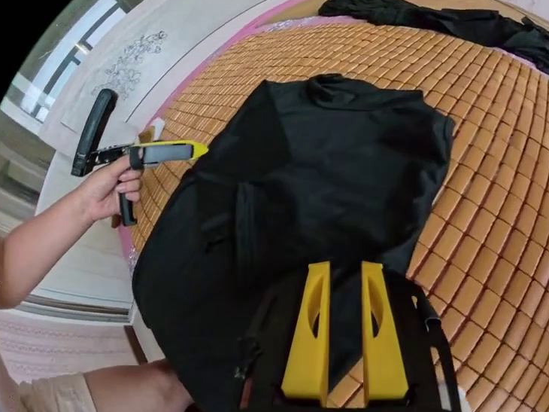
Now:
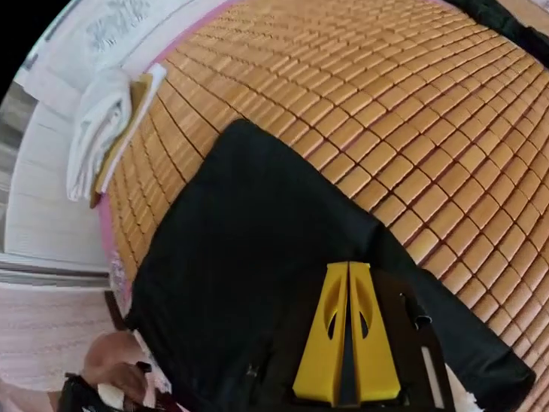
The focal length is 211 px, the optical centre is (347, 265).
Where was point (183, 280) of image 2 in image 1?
[179, 239]
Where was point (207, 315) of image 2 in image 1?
[191, 256]
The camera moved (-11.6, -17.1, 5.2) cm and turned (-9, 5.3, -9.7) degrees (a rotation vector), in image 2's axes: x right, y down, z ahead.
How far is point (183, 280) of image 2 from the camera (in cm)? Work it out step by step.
Same point in image 1: (179, 239)
Lens distortion: too large to triangulate
Estimated depth ≈ 22.8 cm
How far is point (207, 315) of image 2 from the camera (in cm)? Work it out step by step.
Same point in image 1: (191, 256)
Lens distortion: too large to triangulate
Estimated depth ≈ 22.2 cm
